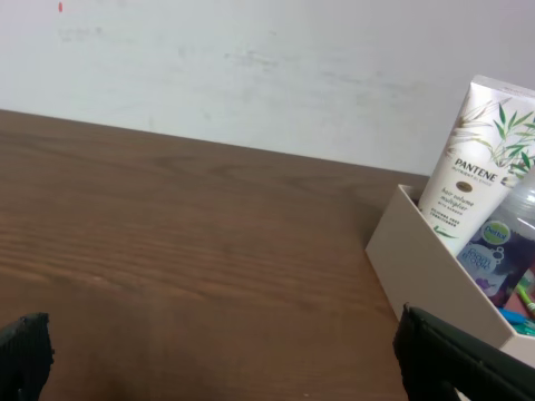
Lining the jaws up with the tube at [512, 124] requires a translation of 0.23 m right and 0.00 m up.
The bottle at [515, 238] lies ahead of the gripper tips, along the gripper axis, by 0.21 m.
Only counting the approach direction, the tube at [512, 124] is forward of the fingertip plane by 0.21 m.
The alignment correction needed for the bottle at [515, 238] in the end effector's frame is 0.28 m right and 0.11 m down.
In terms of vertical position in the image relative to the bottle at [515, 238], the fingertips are further down.
